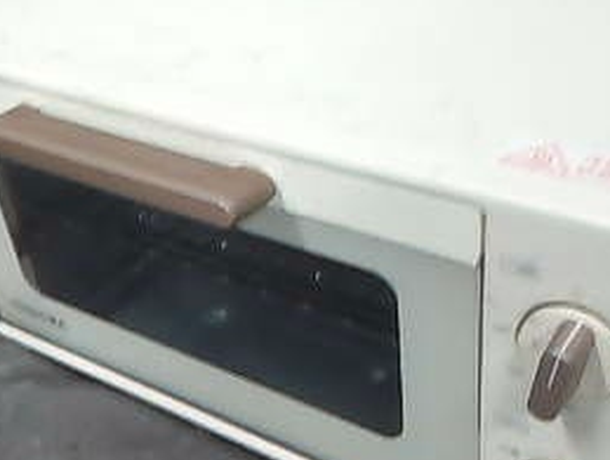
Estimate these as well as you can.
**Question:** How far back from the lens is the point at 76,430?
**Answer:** 55.6 centimetres.

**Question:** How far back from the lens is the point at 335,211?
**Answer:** 38.7 centimetres.

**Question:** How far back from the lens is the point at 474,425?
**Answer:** 40.7 centimetres.

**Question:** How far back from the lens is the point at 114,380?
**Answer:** 56.1 centimetres.

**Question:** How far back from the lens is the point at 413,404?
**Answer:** 42.6 centimetres.

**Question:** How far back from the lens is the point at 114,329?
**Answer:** 53.6 centimetres.

